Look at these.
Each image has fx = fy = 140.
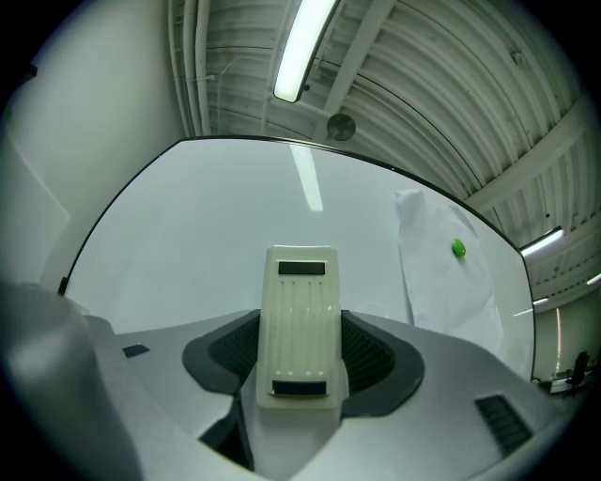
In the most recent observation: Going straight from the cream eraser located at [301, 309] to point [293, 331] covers 14 millimetres.
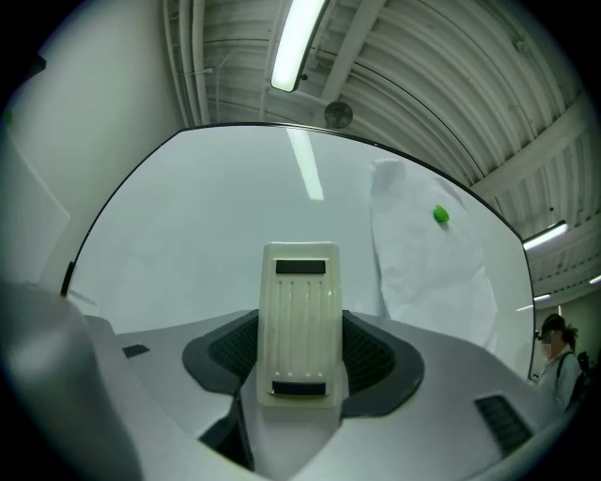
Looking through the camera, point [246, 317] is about 84 millimetres away.
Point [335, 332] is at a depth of 83 millimetres.
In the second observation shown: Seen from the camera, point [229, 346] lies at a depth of 59 millimetres.
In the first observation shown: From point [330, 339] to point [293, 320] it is 25 millimetres.
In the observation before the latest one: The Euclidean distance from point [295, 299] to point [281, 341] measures 27 millimetres.
